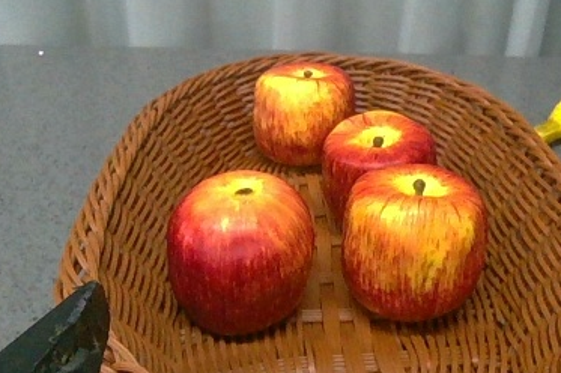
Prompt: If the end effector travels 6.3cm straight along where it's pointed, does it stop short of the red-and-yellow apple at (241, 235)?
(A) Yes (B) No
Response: (A)

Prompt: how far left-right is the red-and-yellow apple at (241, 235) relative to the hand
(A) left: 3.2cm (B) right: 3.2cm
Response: (A)

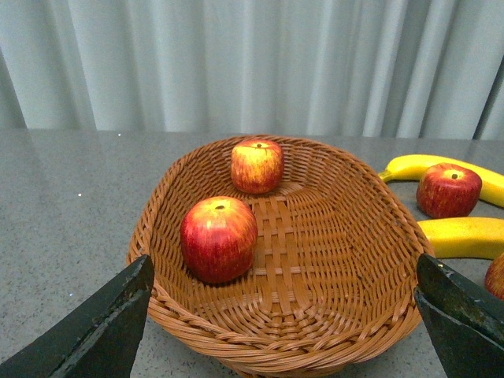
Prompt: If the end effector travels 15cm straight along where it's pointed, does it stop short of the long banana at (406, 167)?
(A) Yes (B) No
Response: (A)

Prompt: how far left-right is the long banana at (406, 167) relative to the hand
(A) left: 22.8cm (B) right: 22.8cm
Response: (B)

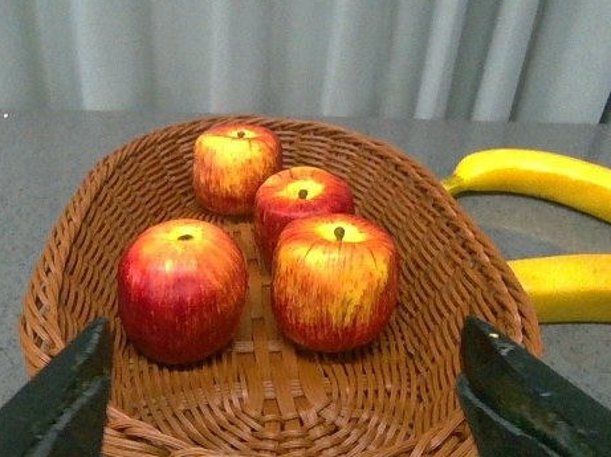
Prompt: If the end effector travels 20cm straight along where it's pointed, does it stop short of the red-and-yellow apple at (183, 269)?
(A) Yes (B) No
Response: (B)

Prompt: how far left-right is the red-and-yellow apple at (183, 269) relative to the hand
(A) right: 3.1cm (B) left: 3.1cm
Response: (B)

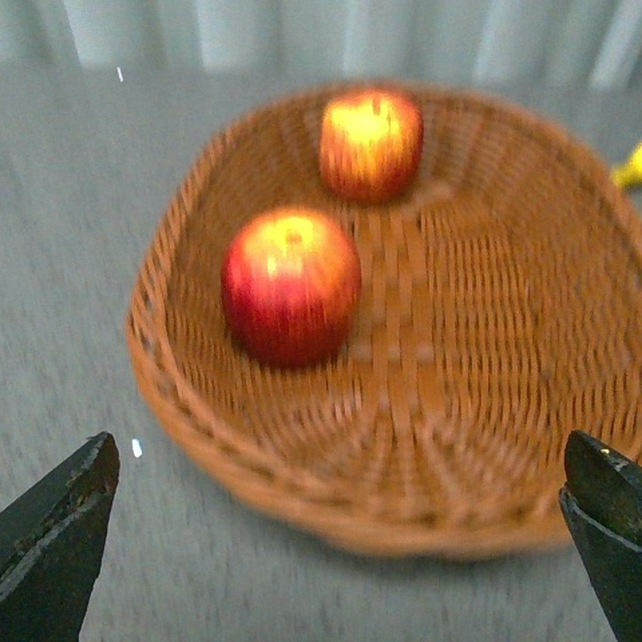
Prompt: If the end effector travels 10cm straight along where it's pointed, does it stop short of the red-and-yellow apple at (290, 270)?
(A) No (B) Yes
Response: (B)

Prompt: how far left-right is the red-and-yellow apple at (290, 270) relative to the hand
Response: left: 0.5cm

